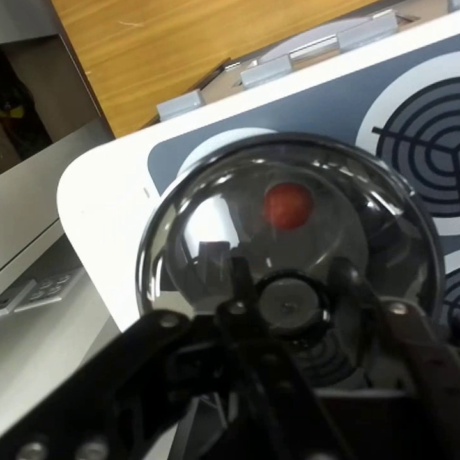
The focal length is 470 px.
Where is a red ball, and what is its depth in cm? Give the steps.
Location: (288, 199)
Edges: (264, 206), (312, 206)
Apparent size = 312 - 264 = 48 px
Real size ~ 1.8 cm
Depth = focal length * real size / apparent size = 470 * 1.8 / 48 = 17.6 cm
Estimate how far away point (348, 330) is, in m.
0.148
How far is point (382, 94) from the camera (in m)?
0.285
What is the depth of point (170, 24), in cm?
78.9
